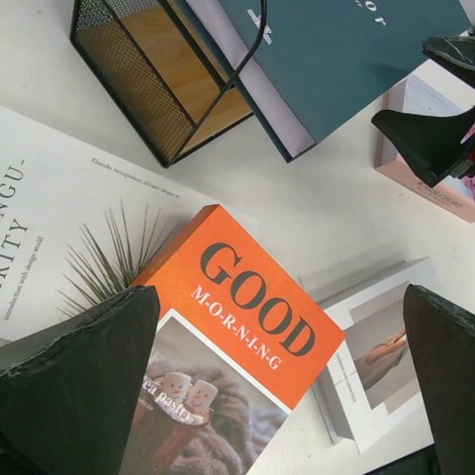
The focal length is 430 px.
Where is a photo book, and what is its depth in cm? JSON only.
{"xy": [368, 396], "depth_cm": 47.4}
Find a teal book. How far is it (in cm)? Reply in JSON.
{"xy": [339, 49], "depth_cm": 32.9}
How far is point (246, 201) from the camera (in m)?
0.494
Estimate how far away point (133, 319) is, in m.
0.126
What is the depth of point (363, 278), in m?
0.564
